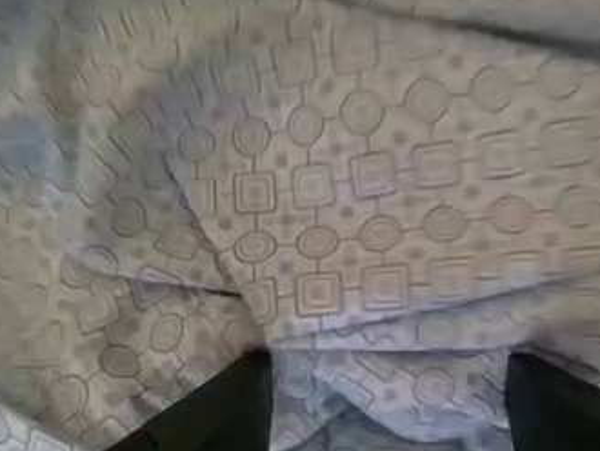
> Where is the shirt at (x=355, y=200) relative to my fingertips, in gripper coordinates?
Left: 0.7 cm / up: 3.3 cm / forward: 1.0 cm
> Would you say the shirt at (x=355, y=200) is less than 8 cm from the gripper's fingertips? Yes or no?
Yes
